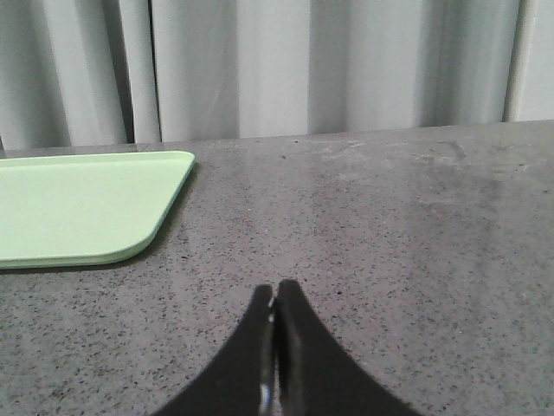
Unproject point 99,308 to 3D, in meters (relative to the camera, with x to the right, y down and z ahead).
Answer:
(-0.113, 0.072, 0.278)

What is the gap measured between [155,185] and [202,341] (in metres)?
0.27

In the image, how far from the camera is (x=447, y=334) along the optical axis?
0.787ft

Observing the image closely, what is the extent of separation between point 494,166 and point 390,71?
0.23m

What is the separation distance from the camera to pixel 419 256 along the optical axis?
0.32 meters

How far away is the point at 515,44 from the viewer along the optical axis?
2.052 ft

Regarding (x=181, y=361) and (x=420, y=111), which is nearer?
(x=181, y=361)

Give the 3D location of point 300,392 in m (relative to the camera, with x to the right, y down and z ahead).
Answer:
(0.004, 0.030, 0.066)

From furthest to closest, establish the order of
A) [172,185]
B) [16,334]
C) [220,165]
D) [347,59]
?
1. [347,59]
2. [220,165]
3. [172,185]
4. [16,334]

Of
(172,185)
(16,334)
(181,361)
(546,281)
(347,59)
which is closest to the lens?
(181,361)

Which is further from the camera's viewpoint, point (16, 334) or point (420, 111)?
point (420, 111)

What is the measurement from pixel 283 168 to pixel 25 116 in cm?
43.5

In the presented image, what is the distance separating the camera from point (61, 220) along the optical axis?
0.40m

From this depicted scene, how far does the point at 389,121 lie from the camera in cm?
66.8

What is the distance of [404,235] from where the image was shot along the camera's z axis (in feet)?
1.14

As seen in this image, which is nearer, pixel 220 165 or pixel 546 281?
pixel 546 281

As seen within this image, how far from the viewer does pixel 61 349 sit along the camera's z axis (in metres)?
0.24

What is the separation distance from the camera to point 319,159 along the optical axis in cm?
54.4

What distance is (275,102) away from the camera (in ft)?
2.14

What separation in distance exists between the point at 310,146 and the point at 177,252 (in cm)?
31.3

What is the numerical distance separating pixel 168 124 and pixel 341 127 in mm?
269

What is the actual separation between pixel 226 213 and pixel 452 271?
20.4 centimetres

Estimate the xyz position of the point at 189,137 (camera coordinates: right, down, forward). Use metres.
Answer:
(-0.134, -0.095, 0.671)
